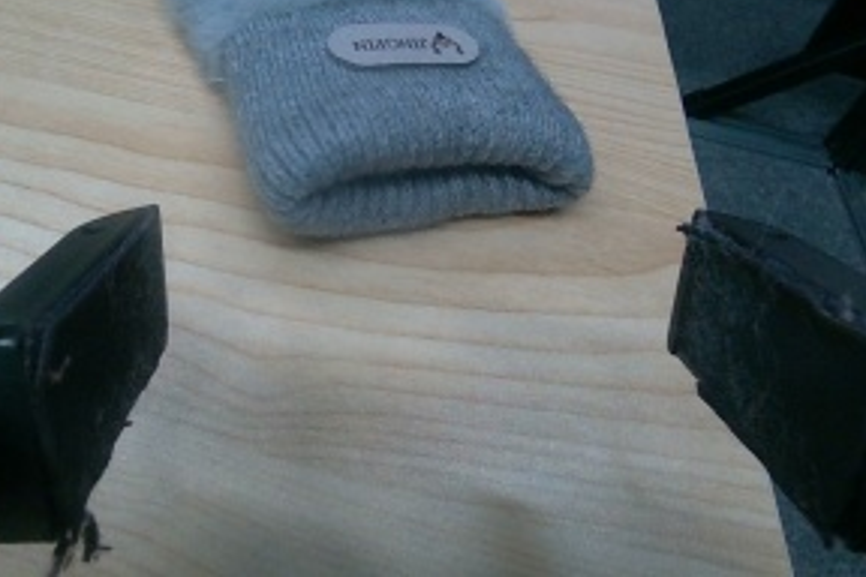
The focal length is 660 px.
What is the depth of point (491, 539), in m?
0.114
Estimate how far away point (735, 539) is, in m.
0.119
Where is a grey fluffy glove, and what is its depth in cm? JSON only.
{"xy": [404, 124], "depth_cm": 13.9}
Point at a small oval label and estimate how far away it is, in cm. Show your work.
Location: (371, 43)
Opposite edges: (329, 45), (476, 45)
Size in the image = 476 - 329 = 147 px
True size ~ 3.7 cm
Depth = focal length * true size / size in the image = 660 * 3.7 / 147 = 16.6 cm
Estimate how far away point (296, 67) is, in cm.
14.9
